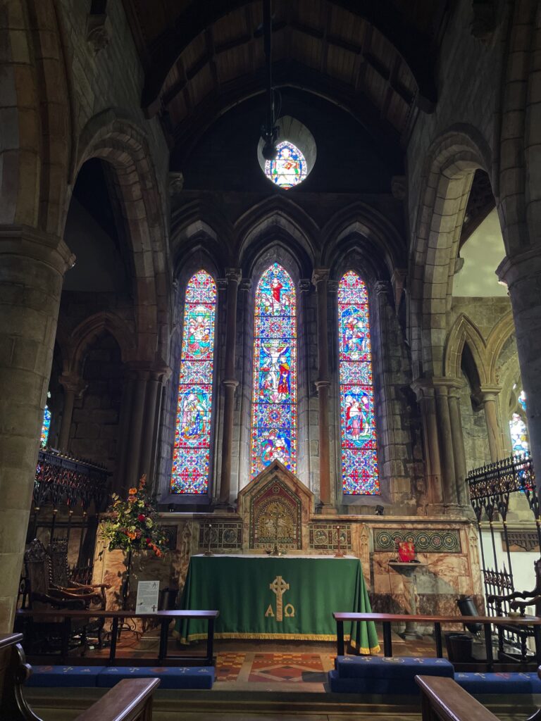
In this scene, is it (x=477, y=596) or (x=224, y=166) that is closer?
(x=477, y=596)

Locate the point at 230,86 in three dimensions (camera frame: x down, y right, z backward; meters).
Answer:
(-5.31, -0.77, -10.41)

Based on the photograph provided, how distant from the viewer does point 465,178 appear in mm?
7879

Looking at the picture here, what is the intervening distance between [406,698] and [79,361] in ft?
24.0

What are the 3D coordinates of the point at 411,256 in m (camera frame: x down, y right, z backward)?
(-1.76, 2.38, -9.12)

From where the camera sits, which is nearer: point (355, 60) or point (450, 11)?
point (450, 11)

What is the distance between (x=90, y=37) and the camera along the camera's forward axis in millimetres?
5871

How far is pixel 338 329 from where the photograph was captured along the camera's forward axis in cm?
991

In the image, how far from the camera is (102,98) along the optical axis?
6379mm

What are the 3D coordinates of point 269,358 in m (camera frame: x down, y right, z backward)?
(-0.05, -0.02, -9.83)

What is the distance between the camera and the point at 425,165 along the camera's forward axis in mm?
8109

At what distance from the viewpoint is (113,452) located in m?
8.95

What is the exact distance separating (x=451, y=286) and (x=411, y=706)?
21.5ft

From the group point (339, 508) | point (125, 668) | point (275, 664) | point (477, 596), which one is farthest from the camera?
point (339, 508)

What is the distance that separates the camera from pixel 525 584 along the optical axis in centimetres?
809

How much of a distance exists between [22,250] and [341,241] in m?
6.60

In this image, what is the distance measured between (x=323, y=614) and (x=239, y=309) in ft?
18.3

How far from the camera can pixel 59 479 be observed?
6613 mm

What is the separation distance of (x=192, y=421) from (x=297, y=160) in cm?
565

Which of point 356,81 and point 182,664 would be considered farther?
point 356,81

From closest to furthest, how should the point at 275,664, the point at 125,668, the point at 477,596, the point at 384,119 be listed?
1. the point at 125,668
2. the point at 275,664
3. the point at 477,596
4. the point at 384,119

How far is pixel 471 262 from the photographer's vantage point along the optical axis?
30.0 ft

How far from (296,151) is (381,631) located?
8.80 m
